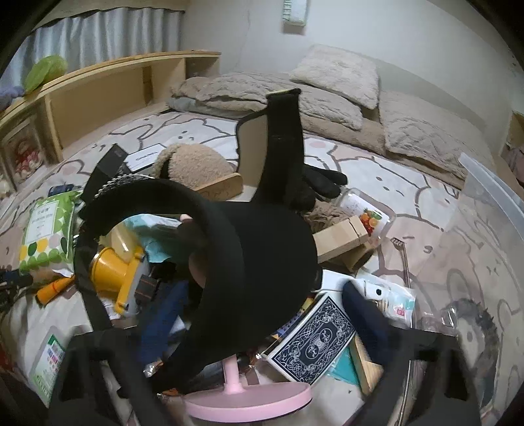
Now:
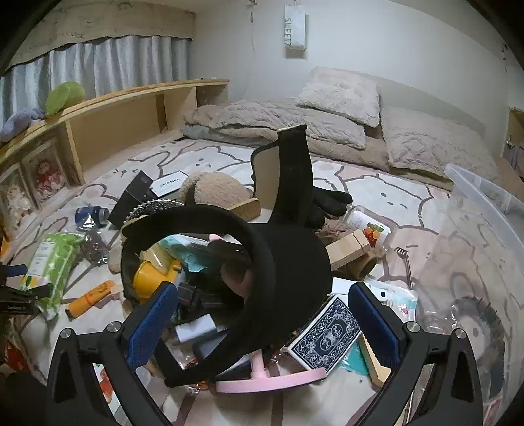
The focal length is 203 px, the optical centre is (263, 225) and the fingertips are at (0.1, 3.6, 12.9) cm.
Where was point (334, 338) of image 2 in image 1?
[322, 344]
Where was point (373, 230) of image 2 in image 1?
[370, 217]
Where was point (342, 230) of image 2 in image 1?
[335, 214]
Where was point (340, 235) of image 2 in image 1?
[332, 221]
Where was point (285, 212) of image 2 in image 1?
[269, 190]
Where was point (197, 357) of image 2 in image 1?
[163, 361]
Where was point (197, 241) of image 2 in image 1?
[166, 222]
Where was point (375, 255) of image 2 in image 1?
[371, 246]
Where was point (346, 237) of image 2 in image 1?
[341, 223]
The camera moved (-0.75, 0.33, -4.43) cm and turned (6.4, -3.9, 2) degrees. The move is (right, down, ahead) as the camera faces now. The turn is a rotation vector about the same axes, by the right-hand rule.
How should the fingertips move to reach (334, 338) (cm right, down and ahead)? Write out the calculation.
Same point in image 1: (322, 344)
Lens distortion: significant, but it mostly cancels in the depth
Without the rotation = (322, 344) rotated by (-6.4, 3.9, -2) degrees = (348, 378)
Shift in y = 378 − 338 = 40 px
Pixels from centre = 378 − 225 = 153 px
Depth = (focal length × move down − pixels from centre × move ahead) ÷ shift = (203 × 0.33 − 153 × (-4.43)) ÷ 40 = (66.99 − (-677.79)) ÷ 40 = 744.78 ÷ 40 = 18.6 cm
Right of the camera ≈ 7.7 cm
Down from the camera ≈ 12.2 cm
Offset = (right, down, depth) − fingertips = (7.7, 12.2, 18.6) − (0.1, 3.6, 12.9) = (7.6, 8.6, 5.7) cm
Would the fingertips close on that exact spot? no
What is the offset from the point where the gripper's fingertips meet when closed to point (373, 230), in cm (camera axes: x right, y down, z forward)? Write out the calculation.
Same point in image 1: (370, 217)
Lens distortion: too large to triangulate
Estimated depth ≈ 30.3 cm
Right of the camera ≈ 18.2 cm
Down from the camera ≈ 0.7 cm
Offset = (right, down, depth) − fingertips = (18.2, 0.7, 30.3) − (0.1, 3.6, 12.9) = (18.1, -2.9, 17.4) cm
Would the fingertips close on that exact spot? no
